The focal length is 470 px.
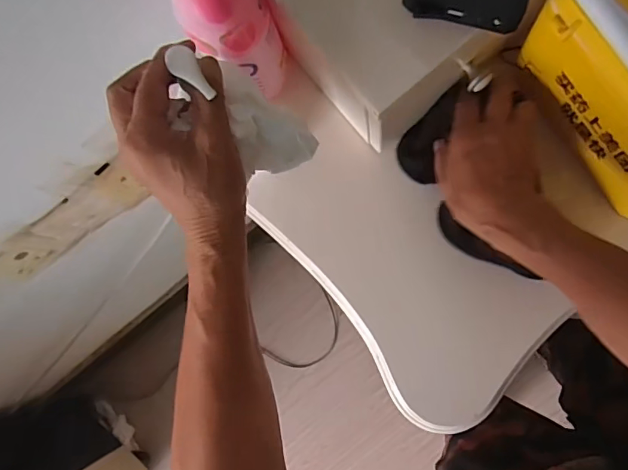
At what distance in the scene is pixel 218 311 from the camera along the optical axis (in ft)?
1.044

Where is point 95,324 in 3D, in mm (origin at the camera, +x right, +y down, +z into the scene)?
(-417, 175, 939)

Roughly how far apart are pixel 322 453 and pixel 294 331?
30.9 centimetres

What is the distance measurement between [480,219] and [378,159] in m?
0.136

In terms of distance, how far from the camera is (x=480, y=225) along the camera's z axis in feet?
1.264

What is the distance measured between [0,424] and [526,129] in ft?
3.804

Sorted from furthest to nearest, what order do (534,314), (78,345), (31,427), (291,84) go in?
(31,427) > (78,345) > (291,84) > (534,314)

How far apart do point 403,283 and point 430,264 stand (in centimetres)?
3.4

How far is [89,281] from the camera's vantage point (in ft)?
2.570

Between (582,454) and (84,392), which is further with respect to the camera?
(84,392)

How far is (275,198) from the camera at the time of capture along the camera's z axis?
0.492 metres

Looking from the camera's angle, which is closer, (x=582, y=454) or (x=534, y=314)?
(x=582, y=454)

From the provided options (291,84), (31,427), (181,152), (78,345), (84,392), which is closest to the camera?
(181,152)

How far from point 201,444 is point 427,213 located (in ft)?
0.983

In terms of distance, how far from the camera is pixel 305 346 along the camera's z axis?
121.1 cm

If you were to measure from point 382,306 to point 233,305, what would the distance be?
0.666ft

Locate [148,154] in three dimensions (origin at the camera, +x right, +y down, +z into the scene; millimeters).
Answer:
(-102, -50, 308)

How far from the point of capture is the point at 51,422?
1.135m

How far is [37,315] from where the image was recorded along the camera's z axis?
77.4 cm

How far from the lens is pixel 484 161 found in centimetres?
38.9

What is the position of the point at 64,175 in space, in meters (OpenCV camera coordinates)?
(-0.276, -0.065, 0.556)

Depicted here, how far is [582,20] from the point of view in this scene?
0.335 metres
